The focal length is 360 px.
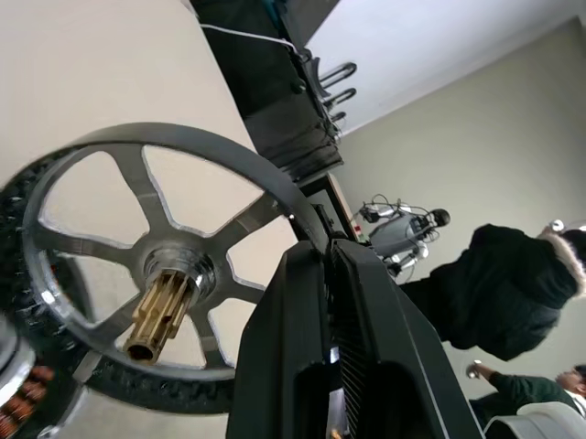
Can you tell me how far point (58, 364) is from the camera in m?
0.118

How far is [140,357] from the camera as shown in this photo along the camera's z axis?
0.089 meters

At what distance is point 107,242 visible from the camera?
10.5 centimetres

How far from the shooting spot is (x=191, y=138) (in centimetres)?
8.2

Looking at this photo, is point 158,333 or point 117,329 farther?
point 117,329

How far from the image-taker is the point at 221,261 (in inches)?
3.89

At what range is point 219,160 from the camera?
7.9 cm

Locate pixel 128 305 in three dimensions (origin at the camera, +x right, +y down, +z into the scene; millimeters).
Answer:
(-52, 27, 114)

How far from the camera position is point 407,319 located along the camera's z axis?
0.065 m

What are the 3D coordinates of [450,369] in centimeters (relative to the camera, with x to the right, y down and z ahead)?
(2.7, 2.5, 6.0)

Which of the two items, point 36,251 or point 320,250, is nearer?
point 320,250

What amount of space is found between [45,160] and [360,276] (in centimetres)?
8.0

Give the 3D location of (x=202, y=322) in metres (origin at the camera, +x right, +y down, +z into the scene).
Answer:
(-0.027, 0.031, 0.110)

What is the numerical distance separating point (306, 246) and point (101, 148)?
5.4cm

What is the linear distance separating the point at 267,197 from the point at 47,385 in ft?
0.332

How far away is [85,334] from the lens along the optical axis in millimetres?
118

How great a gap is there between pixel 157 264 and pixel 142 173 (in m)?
0.025

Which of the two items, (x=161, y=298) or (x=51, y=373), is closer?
(x=161, y=298)

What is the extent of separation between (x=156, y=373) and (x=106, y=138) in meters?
0.081

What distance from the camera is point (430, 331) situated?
0.064 metres

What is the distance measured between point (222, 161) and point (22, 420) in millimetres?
113
